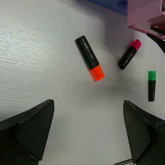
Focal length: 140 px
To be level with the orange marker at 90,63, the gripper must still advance 16 cm.
